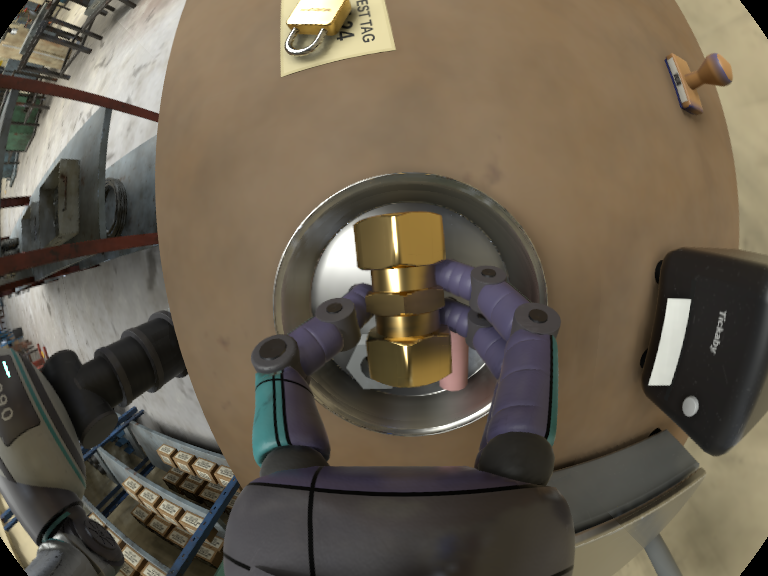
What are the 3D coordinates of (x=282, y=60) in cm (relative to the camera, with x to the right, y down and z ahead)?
(-7.6, -17.1, 14.7)

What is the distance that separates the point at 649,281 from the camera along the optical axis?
154 mm

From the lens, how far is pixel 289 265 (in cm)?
14.2

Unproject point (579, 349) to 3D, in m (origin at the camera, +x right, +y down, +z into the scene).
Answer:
(0.151, 0.048, 0.172)

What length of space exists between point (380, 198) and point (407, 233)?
0.078m

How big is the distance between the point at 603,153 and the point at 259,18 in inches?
11.78

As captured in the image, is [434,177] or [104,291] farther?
[104,291]

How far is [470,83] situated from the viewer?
14.2 cm

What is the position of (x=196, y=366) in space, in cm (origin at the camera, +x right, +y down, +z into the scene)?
(-17.8, 7.5, 21.3)

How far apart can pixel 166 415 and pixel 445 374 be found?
217.1cm

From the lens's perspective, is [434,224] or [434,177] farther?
[434,177]

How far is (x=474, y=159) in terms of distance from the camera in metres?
0.154

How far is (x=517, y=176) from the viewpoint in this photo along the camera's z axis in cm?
15.3

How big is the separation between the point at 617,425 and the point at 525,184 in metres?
0.255

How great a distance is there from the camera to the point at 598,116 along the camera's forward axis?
0.436 ft

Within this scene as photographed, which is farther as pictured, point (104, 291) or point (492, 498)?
point (104, 291)

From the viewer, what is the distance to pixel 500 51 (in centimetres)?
13.2

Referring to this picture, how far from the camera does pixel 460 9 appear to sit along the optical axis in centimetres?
12.6

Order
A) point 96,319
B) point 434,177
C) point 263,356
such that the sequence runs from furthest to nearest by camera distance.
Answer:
point 96,319
point 434,177
point 263,356

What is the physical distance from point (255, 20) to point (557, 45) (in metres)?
0.249

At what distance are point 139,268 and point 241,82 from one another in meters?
1.592

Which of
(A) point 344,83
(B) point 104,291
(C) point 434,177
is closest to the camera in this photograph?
(C) point 434,177

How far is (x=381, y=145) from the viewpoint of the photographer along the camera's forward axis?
158 millimetres
